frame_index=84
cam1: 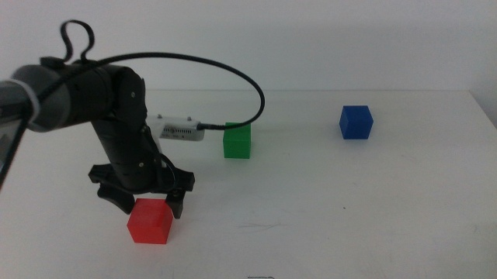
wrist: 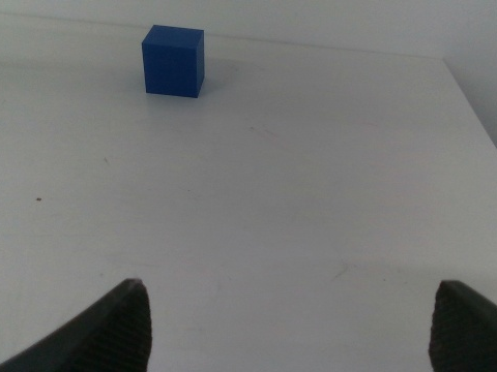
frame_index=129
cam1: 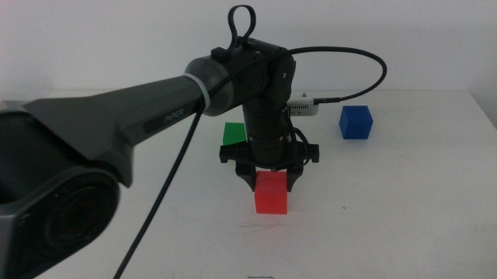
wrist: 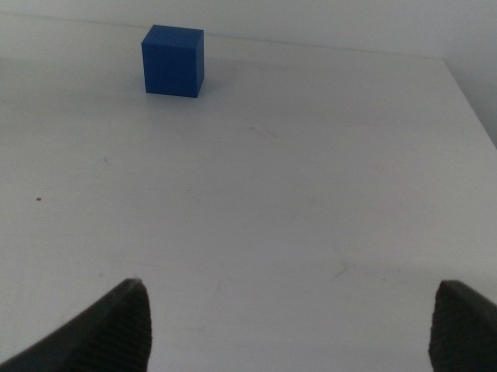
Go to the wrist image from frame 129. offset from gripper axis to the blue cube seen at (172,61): left: 99 millimeters, up: 32 millimeters
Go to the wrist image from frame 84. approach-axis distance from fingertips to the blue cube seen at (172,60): 360 millimeters
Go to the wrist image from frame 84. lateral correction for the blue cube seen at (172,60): left: 99 millimeters
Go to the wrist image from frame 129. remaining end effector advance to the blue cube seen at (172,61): 361 millimeters
